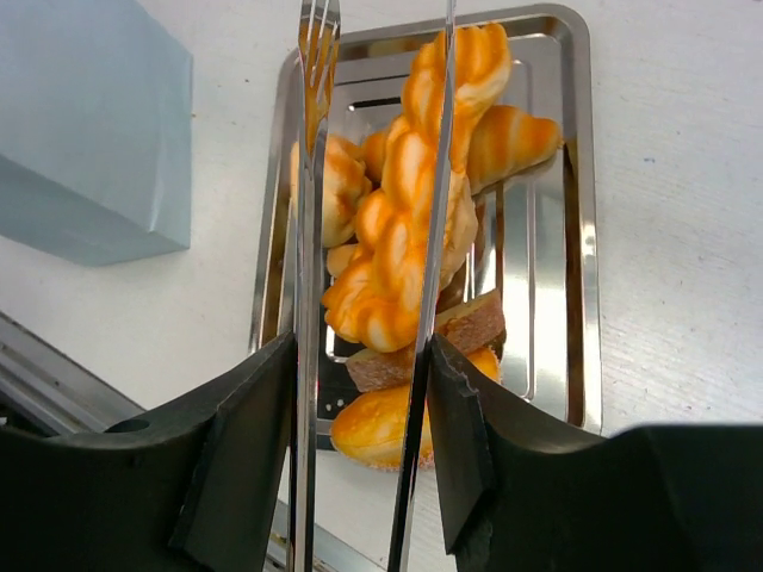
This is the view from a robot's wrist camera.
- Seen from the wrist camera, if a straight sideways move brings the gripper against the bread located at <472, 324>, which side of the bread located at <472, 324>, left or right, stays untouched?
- right
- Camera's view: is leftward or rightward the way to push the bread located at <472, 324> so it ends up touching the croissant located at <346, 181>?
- leftward
